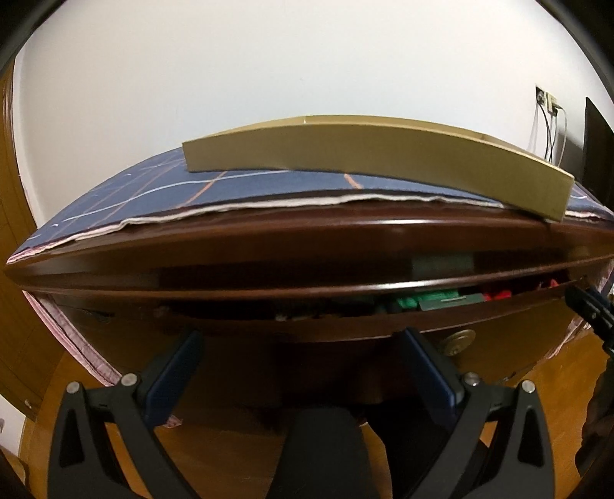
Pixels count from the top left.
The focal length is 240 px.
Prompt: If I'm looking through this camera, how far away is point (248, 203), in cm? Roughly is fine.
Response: 10 cm

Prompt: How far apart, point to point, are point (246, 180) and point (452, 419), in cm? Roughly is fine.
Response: 15 cm

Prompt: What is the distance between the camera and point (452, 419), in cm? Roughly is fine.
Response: 5 cm

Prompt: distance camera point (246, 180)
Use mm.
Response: 128 mm

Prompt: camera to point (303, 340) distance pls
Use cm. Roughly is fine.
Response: 10 cm

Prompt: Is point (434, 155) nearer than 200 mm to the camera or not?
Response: Yes

